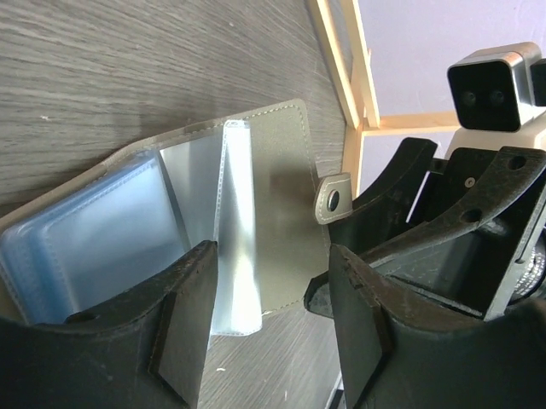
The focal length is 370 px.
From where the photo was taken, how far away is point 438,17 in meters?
0.554

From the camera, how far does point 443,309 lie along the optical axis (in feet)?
0.265

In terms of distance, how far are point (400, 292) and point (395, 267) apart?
6.6 cm

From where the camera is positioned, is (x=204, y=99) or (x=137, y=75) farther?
(x=204, y=99)

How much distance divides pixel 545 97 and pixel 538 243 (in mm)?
75

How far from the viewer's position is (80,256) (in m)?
0.106

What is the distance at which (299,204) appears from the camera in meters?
0.179

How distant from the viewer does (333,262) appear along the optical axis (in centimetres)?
13.2

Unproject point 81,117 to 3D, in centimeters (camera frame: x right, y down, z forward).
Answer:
(-6.3, -2.9, 12.2)

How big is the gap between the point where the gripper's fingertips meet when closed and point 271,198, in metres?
0.030

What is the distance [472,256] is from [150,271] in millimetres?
140

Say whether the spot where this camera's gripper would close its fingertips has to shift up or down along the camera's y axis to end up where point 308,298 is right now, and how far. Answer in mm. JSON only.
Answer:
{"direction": "down", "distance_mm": 19}

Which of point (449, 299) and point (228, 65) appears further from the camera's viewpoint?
point (228, 65)

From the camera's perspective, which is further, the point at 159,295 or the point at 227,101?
the point at 227,101

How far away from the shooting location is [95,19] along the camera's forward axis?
12.6 centimetres

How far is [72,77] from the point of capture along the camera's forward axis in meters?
0.119

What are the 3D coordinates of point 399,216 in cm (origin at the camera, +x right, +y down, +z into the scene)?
(7.3, 0.7, 21.1)

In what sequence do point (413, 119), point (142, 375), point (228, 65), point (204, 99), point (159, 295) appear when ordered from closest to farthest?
point (142, 375)
point (159, 295)
point (204, 99)
point (228, 65)
point (413, 119)

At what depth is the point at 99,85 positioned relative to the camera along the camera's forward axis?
12.8 centimetres

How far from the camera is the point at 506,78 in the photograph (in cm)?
18.1

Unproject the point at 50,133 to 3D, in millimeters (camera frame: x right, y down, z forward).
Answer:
(-67, -22, 112)

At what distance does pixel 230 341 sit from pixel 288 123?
0.428 ft

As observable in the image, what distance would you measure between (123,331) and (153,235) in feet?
0.247

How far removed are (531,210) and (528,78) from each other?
73 millimetres

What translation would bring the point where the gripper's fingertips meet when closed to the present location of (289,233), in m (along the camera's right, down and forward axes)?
(0.008, -0.005, 0.027)

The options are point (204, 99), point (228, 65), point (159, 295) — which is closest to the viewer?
point (159, 295)

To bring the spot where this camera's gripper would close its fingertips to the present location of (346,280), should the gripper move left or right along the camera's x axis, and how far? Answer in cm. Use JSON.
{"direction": "right", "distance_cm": 2.2}
